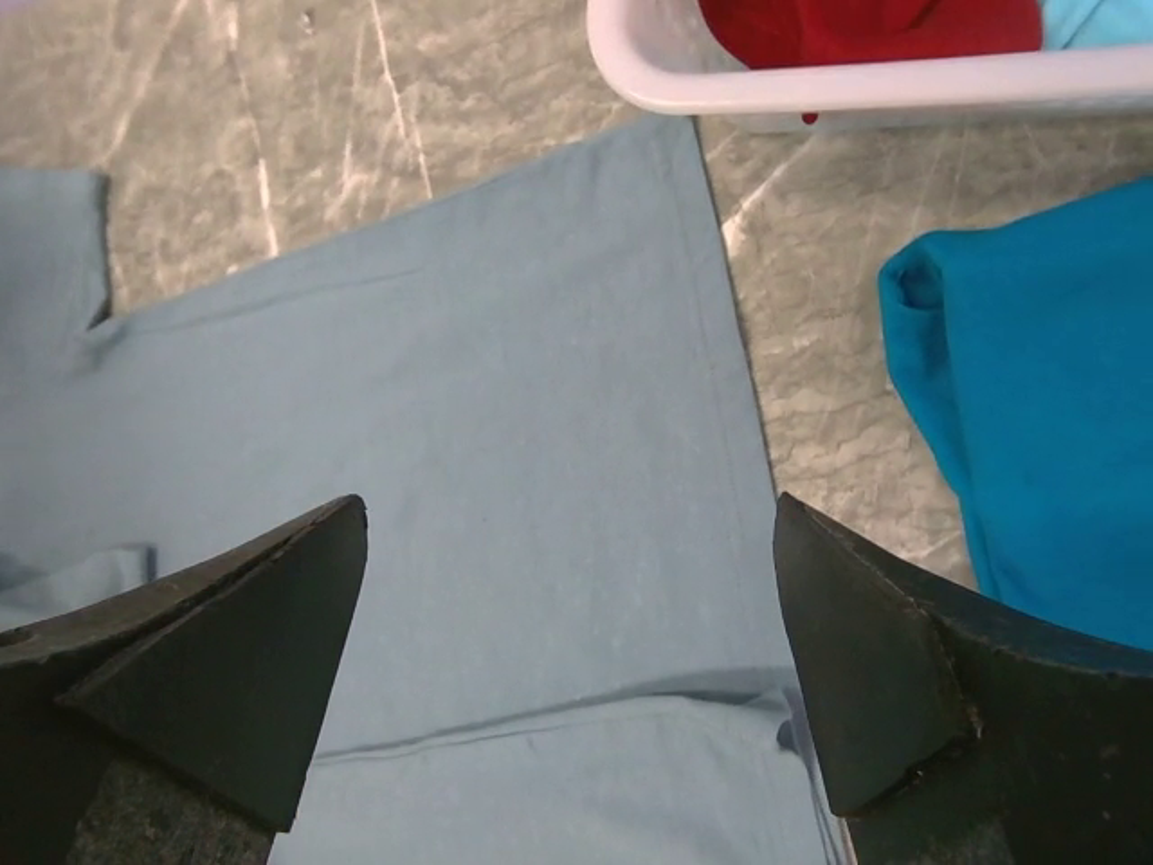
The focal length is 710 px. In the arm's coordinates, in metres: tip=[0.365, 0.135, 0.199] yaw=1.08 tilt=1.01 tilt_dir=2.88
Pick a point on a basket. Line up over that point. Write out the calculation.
Basket: pixel (658, 54)
Spot straight below the gripper: (725, 504)
Offset right in the picture ≈ -0.004 m
Offset up in the picture ≈ 0.160 m
Picture right, in the arm's axes = (cos(yaw), sin(yaw)) = (cos(1.08), sin(1.08)) = (0.471, 0.882)
Picture up, in the arm's axes = (-sin(yaw), cos(yaw)) = (-0.882, 0.471)
Move = offset right × picture right + offset up × picture up = -0.004 × (0.471, 0.882) + 0.160 × (-0.882, 0.471) = (-0.143, 0.072) m
Target = tip + move = (0.365, 0.135) + (-0.143, 0.072) = (0.222, 0.207) m
Length of the move = √((-0.143)² + 0.072²) = 0.160 m
Lined up before the move (within 0.02 m)? 0.160 ≥ 0.02, so no
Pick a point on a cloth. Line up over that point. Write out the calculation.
Cloth: pixel (770, 35)
Spot straight below the gripper: (725, 504)
Offset right in the picture ≈ 0.032 m
Offset up in the picture ≈ 0.180 m
Picture right, in the arm's axes = (cos(yaw), sin(yaw)) = (cos(1.08), sin(1.08)) = (0.471, 0.882)
Picture up, in the arm's axes = (-sin(yaw), cos(yaw)) = (-0.882, 0.471)
Move = offset right × picture right + offset up × picture up = 0.032 × (0.471, 0.882) + 0.180 × (-0.882, 0.471) = (-0.144, 0.113) m
Target = tip + move = (0.365, 0.135) + (-0.144, 0.113) = (0.221, 0.248) m
Length of the move = √((-0.144)² + 0.113²) = 0.183 m
Lined up before the move (within 0.02 m)? 0.183 ≥ 0.02, so no
